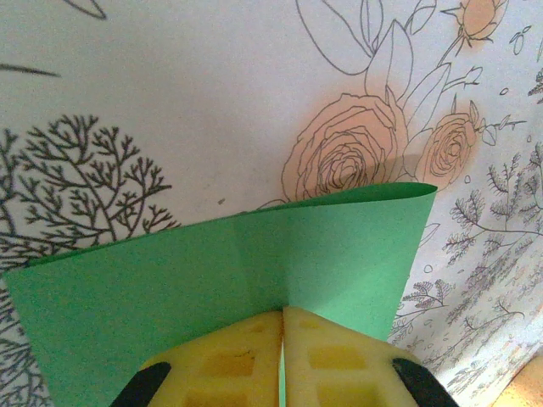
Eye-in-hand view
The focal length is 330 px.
From the fingertips, the distance to the thin bright green paper sheet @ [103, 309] comes to 0.049 m.
